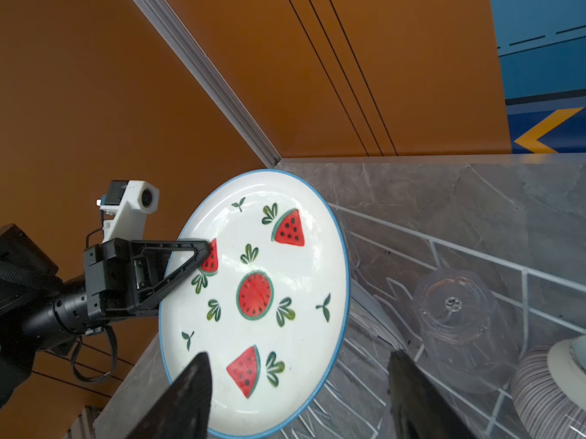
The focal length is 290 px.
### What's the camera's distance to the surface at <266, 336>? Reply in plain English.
It's roughly 24.0 cm from the lens.

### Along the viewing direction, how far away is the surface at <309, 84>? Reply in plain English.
It's roughly 58.7 cm from the lens.

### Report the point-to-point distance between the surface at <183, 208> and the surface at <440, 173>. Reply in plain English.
60.3 cm or so.

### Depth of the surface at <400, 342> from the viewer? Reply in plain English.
Roughly 35.6 cm.

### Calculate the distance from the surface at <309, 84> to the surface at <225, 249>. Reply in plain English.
It comes to 42.8 cm.

